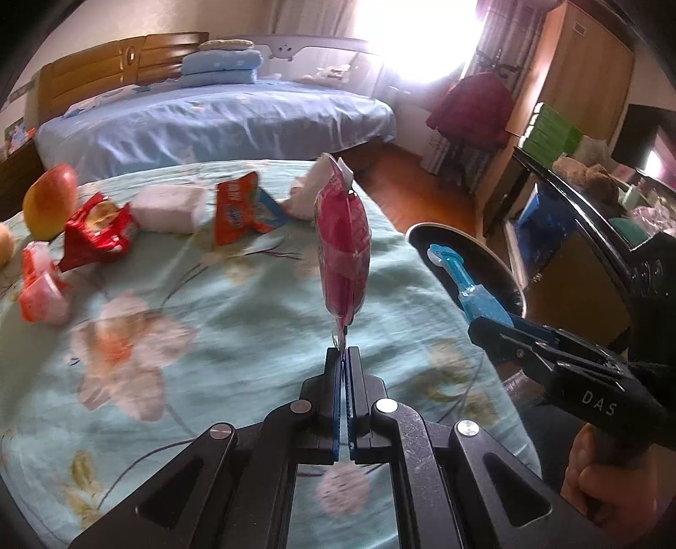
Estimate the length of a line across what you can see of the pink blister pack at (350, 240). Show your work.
Physical size ≈ 1.9 cm
Opposite edges: (318, 244), (370, 238)
Size in the image = √((370 - 318)² + (244 - 238)²) = 52 px
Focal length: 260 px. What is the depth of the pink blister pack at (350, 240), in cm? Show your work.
Distance from the camera = focal length × physical size / size in the image = 260 × 1.9 / 52 = 9.5 cm
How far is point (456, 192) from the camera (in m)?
1.97
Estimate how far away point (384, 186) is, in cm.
158.7
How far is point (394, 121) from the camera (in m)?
1.47
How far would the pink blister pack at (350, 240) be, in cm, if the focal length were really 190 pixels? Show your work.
Distance from the camera = focal length × physical size / size in the image = 190 × 1.9 / 52 = 6.9 cm
